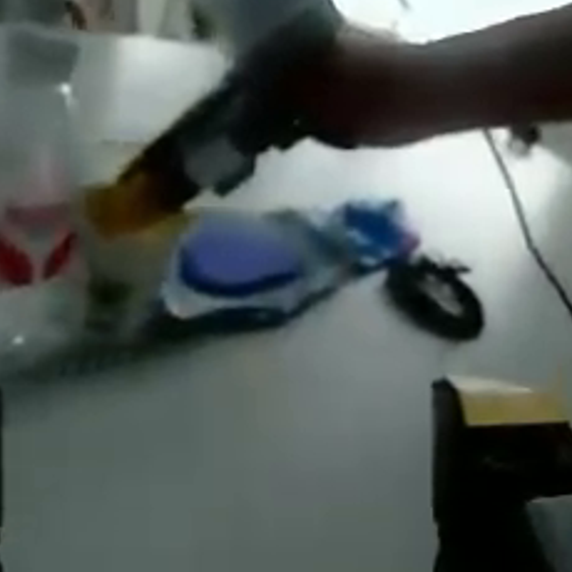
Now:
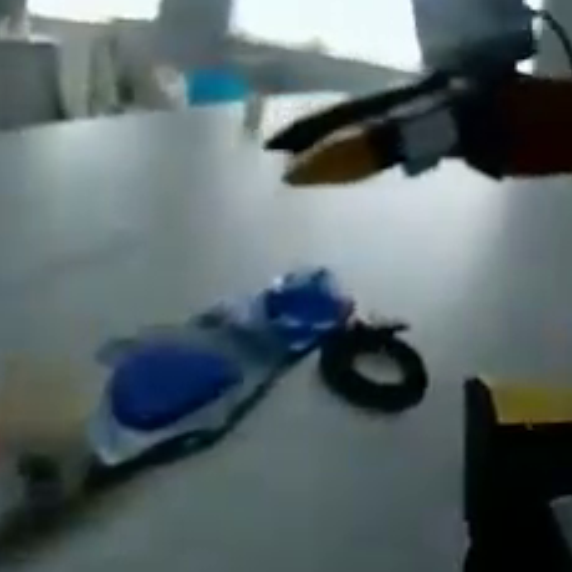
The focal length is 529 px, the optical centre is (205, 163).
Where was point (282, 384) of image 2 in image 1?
[346, 291]
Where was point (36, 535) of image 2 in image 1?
[75, 375]
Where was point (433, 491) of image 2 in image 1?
hidden
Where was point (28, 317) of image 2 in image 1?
[96, 176]
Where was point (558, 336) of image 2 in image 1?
out of view
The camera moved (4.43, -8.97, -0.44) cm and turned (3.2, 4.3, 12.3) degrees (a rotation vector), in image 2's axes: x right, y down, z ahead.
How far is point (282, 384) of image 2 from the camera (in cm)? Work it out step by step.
Same point in image 1: (346, 291)
Lens distortion: too large to triangulate
Depth by eye: about 44.1 cm
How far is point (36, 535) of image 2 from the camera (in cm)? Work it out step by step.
Same point in image 1: (75, 375)
Lens distortion: too large to triangulate
Depth by eye: about 26.1 cm
